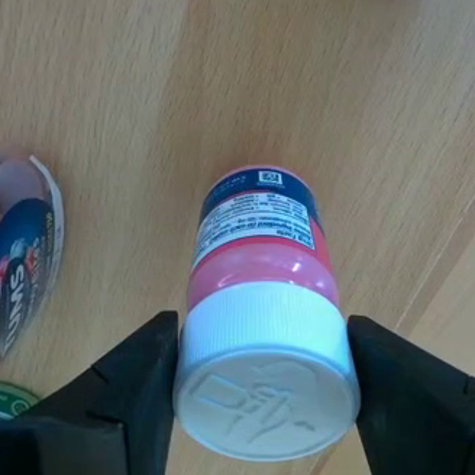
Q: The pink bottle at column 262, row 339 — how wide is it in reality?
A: 3.2 cm
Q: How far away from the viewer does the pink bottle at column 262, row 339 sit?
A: 8.5 cm
